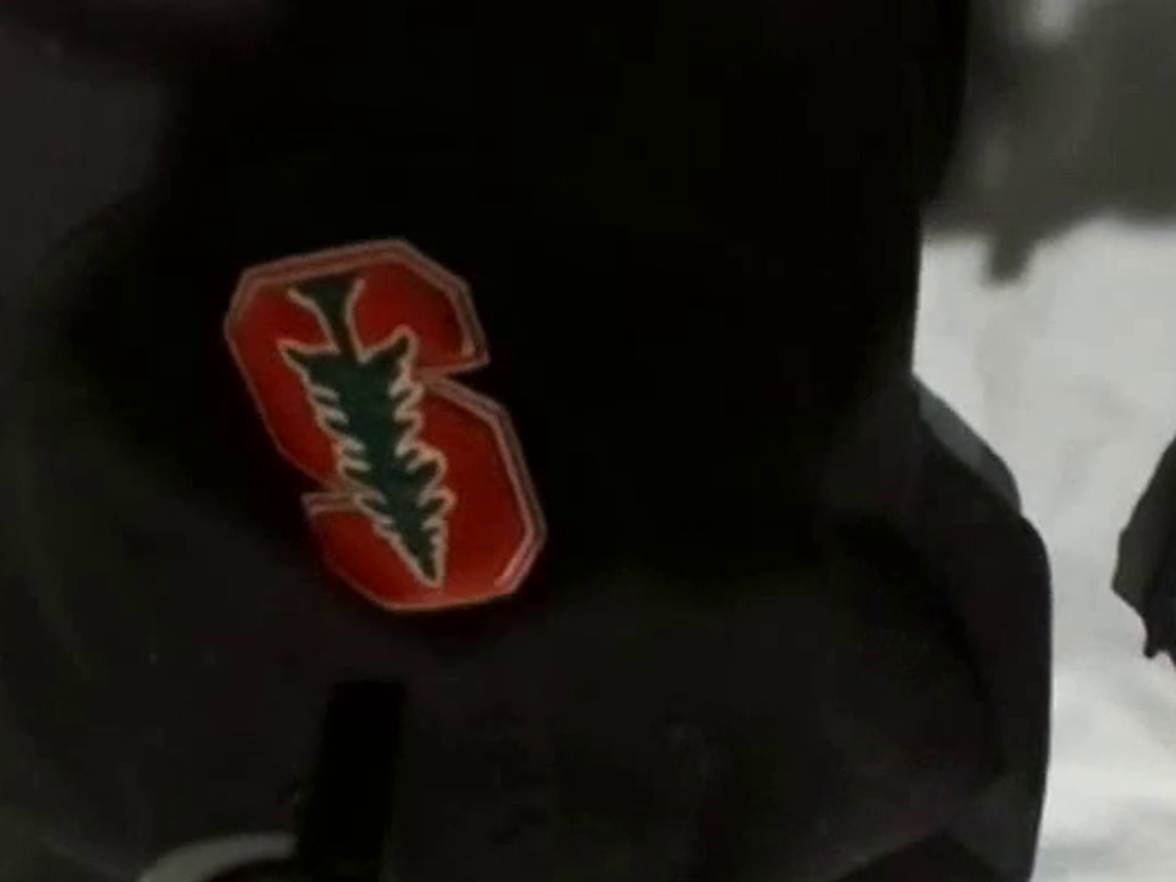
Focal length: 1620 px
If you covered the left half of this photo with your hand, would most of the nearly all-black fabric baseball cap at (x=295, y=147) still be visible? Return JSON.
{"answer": "no"}
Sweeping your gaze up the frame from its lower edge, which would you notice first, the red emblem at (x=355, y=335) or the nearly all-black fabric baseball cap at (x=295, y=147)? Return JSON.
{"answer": "the red emblem"}
